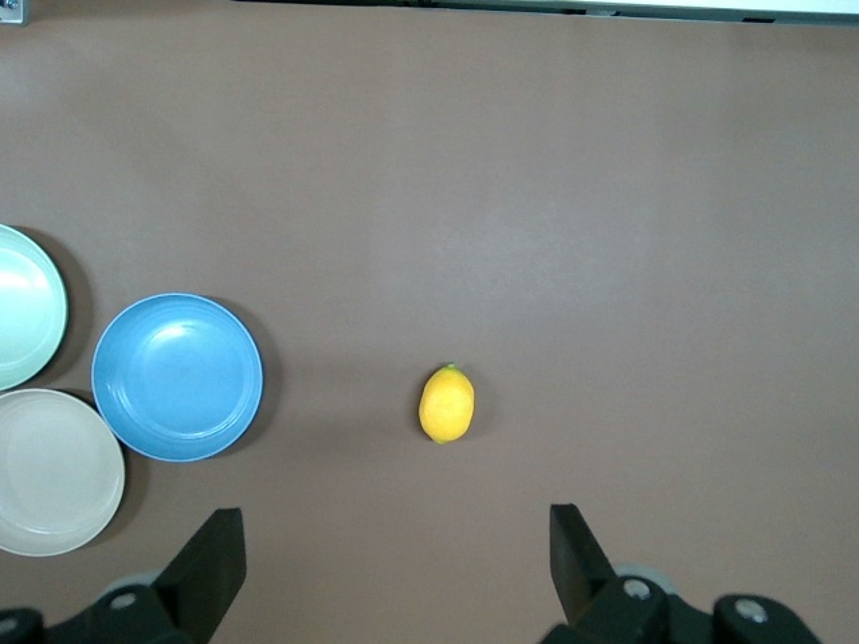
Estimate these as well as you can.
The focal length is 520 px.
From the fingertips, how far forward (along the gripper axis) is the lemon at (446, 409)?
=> 0.402 meters ahead.
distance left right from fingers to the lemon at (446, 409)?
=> Approximately 0.029 meters right.
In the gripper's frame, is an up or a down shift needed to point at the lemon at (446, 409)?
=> Go down.
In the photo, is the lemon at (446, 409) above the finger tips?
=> Yes.
